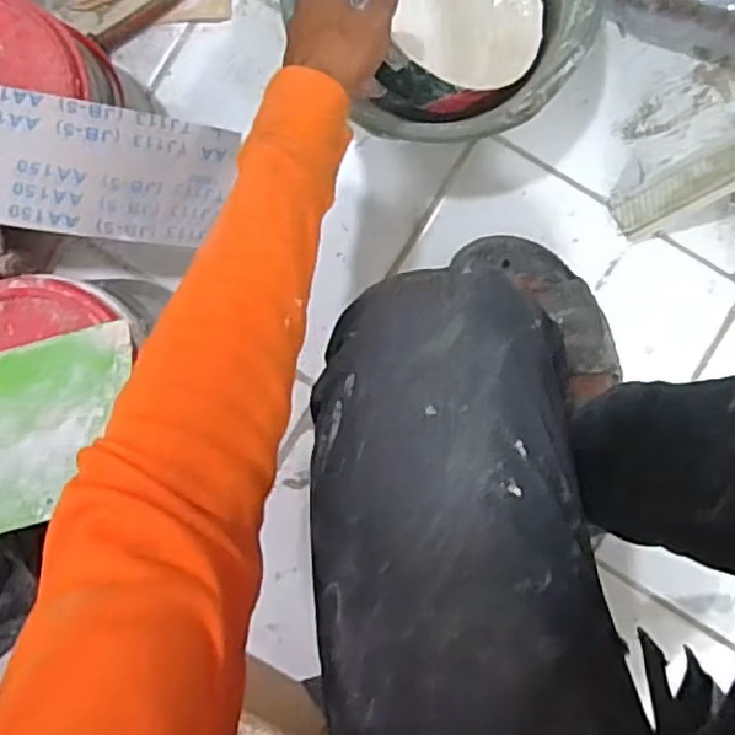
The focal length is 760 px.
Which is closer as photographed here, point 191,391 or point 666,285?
point 191,391

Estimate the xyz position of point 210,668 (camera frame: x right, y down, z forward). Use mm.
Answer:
(-61, 114, 330)

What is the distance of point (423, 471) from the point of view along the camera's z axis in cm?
41.4

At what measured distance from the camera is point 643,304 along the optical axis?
0.731m

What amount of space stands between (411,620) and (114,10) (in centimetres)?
63.3

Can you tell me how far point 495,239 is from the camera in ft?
2.351

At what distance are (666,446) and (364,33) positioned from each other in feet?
1.045

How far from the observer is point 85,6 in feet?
2.333

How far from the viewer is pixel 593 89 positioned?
704 millimetres

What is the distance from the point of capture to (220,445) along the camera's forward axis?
1.268ft

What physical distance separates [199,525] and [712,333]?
0.559m

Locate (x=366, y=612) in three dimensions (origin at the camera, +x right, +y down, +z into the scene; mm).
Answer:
(1, 123, 432)

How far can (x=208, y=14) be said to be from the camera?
0.713 meters

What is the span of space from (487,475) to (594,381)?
0.299 meters

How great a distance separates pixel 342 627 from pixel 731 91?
607 millimetres

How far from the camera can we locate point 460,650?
0.401 m

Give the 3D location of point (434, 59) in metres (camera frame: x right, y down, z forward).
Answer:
(0.056, -0.257, 0.587)

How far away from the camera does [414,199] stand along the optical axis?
2.400 feet

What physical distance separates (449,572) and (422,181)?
431 mm
